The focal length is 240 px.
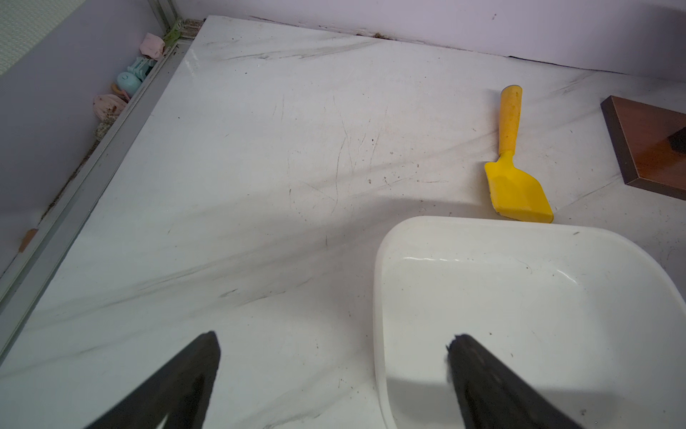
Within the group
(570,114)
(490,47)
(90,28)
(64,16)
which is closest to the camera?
(64,16)

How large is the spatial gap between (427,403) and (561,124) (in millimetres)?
408

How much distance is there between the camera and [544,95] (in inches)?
15.25

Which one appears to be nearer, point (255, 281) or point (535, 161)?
point (255, 281)

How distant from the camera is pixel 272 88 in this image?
1.161 feet

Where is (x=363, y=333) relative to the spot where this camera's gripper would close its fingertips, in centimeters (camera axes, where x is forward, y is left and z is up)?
(12.8, -2.3, -5.5)

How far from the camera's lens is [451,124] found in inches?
13.61

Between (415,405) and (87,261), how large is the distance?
13.01 inches

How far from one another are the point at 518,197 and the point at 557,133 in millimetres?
158

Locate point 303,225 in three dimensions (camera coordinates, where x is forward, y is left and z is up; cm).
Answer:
(26.6, 3.8, -1.4)

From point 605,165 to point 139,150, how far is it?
61.1 centimetres

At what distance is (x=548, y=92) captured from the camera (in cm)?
39.0

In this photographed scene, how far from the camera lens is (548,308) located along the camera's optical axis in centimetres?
24.0

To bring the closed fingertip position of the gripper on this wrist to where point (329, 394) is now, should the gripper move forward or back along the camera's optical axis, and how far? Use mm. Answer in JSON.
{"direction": "forward", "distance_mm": 106}

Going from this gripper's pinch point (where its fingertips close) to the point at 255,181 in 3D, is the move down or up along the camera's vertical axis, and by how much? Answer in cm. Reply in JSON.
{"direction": "up", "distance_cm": 8.4}

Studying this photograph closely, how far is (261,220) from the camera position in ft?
0.87

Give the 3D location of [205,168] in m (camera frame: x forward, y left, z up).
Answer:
(0.290, 0.159, 0.049)

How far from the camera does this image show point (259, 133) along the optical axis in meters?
0.32

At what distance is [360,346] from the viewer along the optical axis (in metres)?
0.22

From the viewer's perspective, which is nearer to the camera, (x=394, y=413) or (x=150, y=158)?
(x=394, y=413)

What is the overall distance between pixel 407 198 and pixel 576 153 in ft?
0.86

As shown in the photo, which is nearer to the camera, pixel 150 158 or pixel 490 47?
pixel 150 158

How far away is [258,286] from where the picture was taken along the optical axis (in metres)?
0.23

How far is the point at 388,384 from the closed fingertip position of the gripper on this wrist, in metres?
0.15

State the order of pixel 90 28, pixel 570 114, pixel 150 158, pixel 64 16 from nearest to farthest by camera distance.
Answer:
pixel 64 16, pixel 150 158, pixel 90 28, pixel 570 114

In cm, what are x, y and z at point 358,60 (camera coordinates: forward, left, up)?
(39.4, -3.4, 23.1)

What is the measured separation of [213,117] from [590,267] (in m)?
0.46
